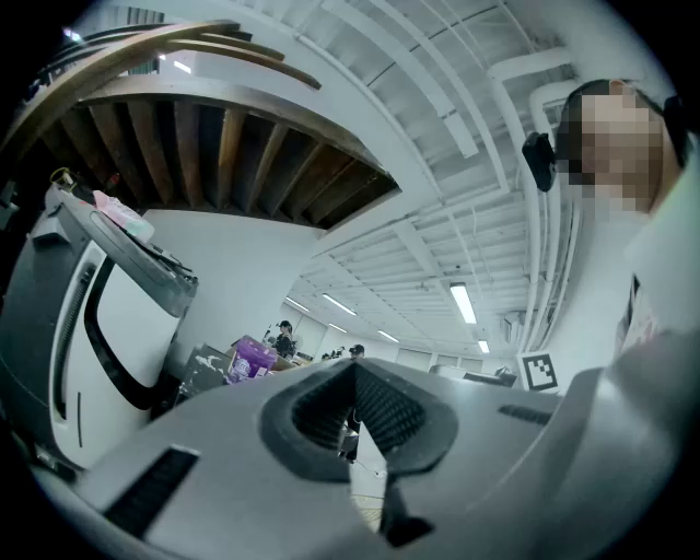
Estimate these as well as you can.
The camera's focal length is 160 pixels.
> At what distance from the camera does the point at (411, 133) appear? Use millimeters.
approx. 987 mm
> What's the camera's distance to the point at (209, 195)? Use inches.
approx. 46.1 in
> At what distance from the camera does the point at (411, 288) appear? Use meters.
approx. 2.856 m
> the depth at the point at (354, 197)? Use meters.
approx. 1.676 m
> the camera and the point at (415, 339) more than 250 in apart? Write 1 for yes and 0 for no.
0
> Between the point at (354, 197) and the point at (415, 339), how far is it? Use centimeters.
approx. 479.7 cm
